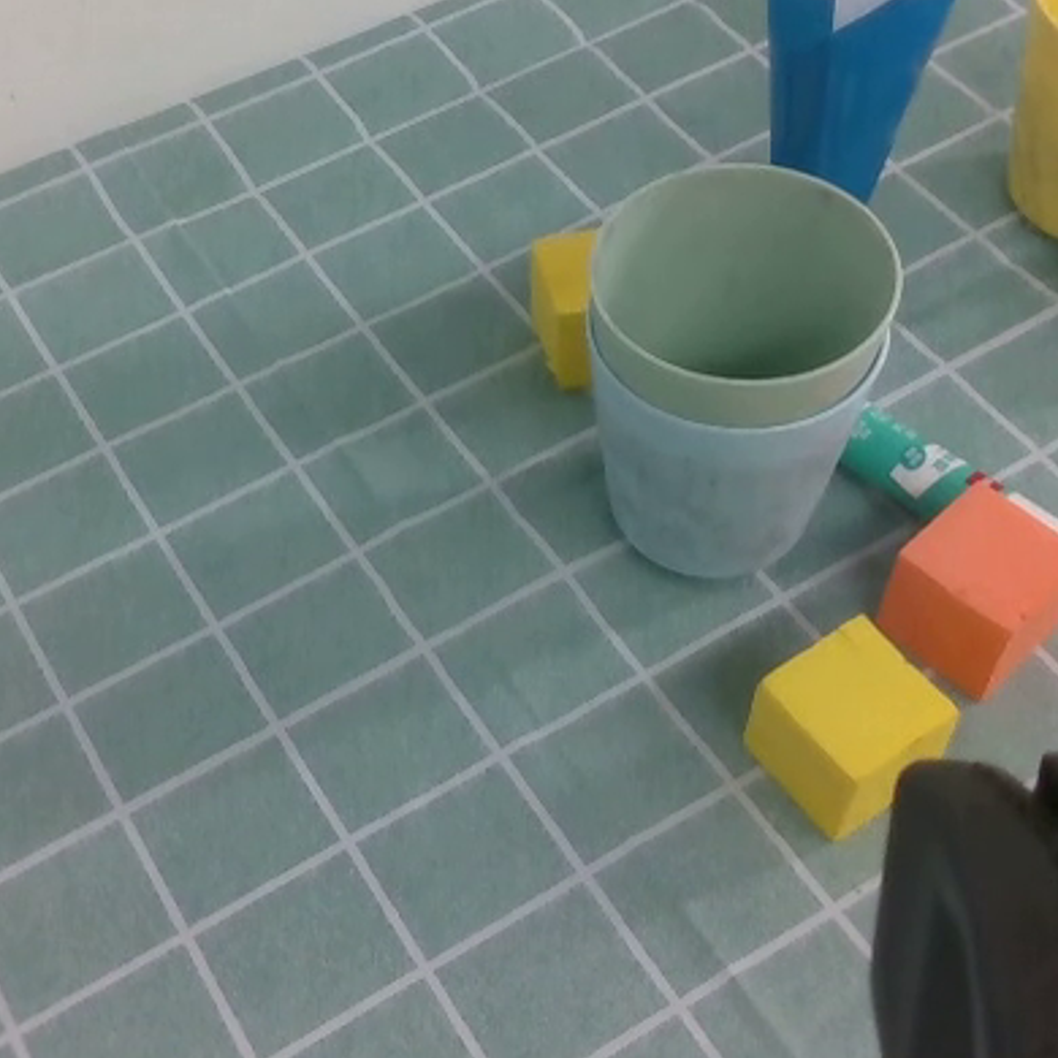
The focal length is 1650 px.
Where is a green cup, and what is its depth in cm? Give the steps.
Pixel: (744, 280)
Opposite edges: (592, 297), (896, 297)
Size in pixels = 896 - 592 = 304 px
True size ≈ 7.7 cm
Distance from the camera = focal length * true size / size in pixels = 1650 * 7.7 / 304 = 41.8 cm
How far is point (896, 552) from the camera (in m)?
0.485
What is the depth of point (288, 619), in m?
0.485
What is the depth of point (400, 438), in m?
0.526
